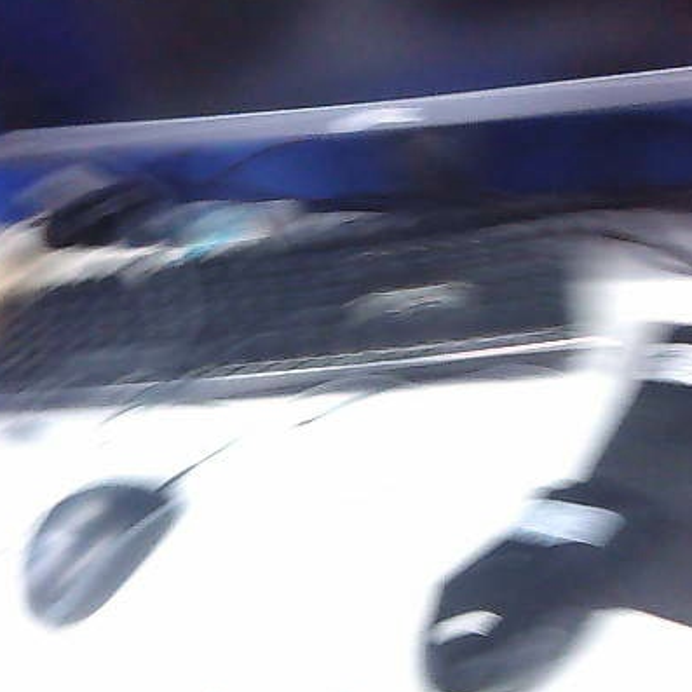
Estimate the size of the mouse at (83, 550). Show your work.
True size ≈ 8.4 cm
Edge pixels: (30, 609), (143, 485)
Apparent size = sqrt((143 - 30)^2 + (609 - 485)^2) = 168 px
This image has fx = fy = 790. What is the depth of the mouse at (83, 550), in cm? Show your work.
Depth = focal length * true size / apparent size = 790 * 8.4 / 168 = 39.5 cm
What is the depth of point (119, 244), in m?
0.668
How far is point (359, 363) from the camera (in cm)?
47.2
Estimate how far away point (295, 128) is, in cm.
48.6
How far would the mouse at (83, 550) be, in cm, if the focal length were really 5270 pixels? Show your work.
Depth = focal length * true size / apparent size = 5270 * 8.4 / 168 = 263.5 cm
